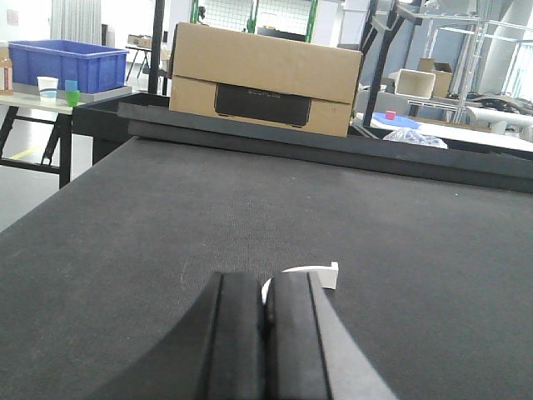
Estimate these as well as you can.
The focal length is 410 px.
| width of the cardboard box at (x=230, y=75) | 210 millimetres |
